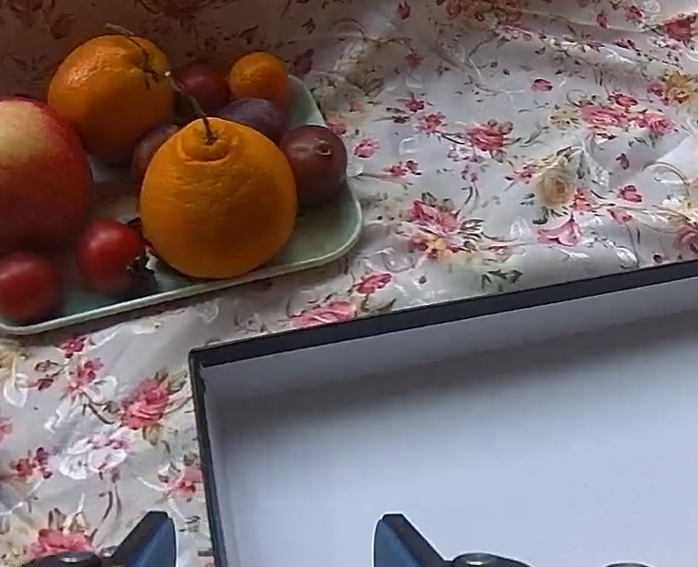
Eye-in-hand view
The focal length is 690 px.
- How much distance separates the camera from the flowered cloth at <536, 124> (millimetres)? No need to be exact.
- 383 millimeters
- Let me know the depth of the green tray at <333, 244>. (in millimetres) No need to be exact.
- 321 millimeters
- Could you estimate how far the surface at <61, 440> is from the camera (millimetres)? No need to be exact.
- 261 millimeters
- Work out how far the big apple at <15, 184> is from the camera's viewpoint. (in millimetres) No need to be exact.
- 269 millimeters
